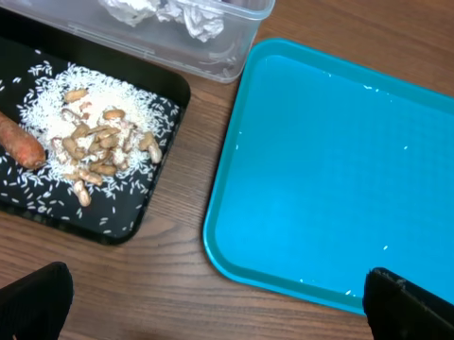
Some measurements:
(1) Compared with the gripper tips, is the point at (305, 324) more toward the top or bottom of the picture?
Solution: Bottom
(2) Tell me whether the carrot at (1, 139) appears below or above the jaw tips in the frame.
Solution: Above
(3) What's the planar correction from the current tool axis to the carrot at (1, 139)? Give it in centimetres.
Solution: Left: 20.4 centimetres and down: 2.7 centimetres
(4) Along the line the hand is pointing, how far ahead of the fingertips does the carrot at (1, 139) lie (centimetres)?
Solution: 19.8 centimetres
